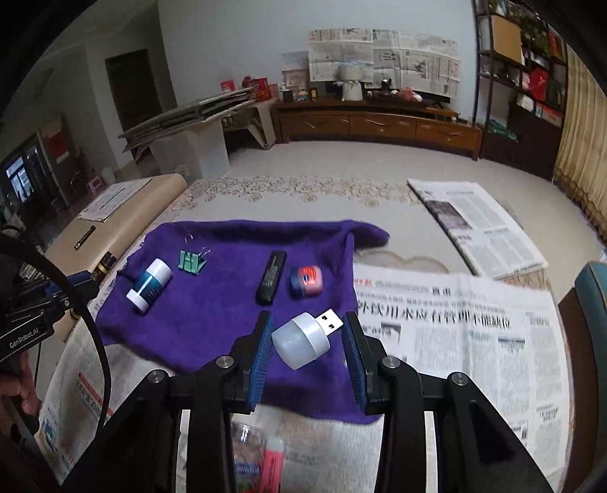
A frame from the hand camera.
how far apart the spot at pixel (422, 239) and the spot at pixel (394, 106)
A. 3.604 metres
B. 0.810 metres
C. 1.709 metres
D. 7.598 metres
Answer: C
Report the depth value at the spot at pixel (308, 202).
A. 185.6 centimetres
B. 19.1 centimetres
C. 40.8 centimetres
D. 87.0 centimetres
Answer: C
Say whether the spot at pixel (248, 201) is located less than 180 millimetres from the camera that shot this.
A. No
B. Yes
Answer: A
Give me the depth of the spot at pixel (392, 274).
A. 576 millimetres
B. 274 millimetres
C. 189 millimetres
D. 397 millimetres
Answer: B
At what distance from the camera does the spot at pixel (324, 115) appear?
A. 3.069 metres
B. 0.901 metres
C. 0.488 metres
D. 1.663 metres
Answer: D
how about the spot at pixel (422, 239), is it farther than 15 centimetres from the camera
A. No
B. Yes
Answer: B
